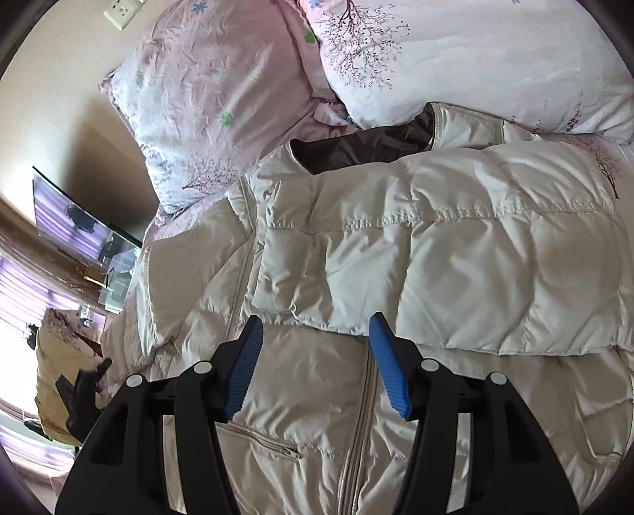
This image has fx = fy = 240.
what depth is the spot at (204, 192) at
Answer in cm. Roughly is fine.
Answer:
40 centimetres
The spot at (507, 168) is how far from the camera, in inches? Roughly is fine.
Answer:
7 inches
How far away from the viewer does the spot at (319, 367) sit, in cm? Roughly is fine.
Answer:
17 centimetres
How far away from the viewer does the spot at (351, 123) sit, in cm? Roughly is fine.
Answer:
30 centimetres
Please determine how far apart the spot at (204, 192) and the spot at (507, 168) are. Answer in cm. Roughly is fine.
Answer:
45 centimetres
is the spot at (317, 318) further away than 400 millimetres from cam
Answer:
Nope
